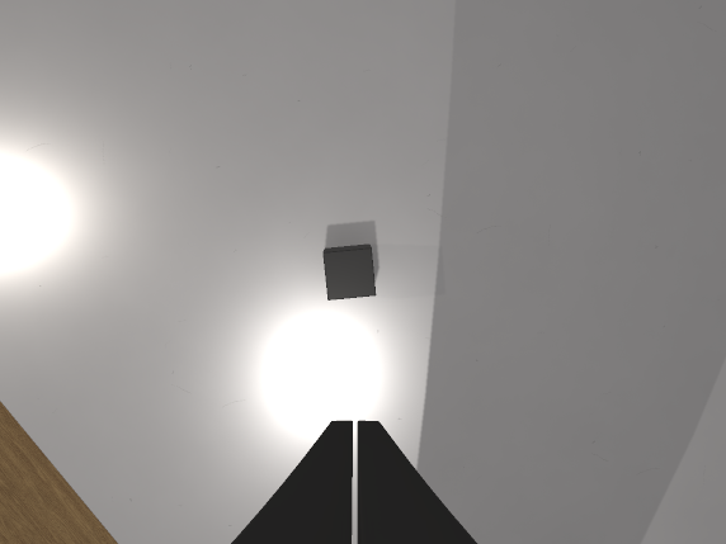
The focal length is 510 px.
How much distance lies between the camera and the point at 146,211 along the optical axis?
375mm

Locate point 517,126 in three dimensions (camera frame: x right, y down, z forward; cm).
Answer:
(11.3, -10.7, 37.5)

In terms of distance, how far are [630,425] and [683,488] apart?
0.236 feet

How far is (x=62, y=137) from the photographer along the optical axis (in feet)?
1.202

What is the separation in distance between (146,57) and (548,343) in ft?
1.198

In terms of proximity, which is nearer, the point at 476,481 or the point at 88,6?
the point at 88,6

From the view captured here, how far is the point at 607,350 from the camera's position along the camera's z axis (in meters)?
0.400

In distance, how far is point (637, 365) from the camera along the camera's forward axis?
1.320 feet

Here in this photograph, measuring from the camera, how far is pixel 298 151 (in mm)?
373

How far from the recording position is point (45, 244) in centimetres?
37.6

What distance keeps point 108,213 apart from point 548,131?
0.330 meters

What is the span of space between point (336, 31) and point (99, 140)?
0.188 meters

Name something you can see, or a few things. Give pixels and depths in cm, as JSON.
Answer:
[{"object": "cube", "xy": [349, 272], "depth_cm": 35.2}]

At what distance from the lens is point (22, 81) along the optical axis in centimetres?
36.0

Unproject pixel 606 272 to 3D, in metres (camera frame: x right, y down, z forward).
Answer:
(0.186, 0.000, 0.391)

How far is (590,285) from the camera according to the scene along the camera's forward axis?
0.393 m

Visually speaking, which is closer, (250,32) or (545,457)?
(250,32)
